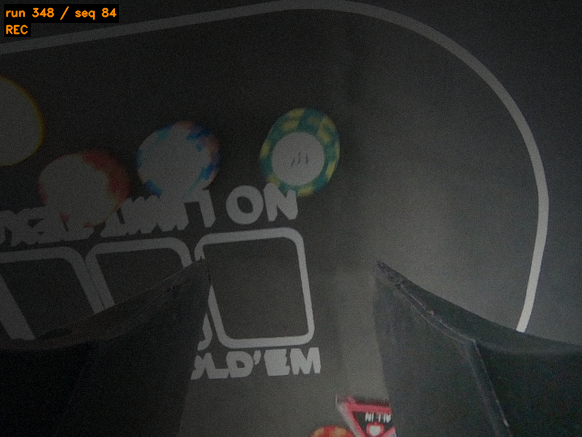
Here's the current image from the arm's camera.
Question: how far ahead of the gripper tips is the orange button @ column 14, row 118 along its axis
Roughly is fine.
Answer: 10 cm.

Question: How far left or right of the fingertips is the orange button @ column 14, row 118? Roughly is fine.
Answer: 16 cm left.

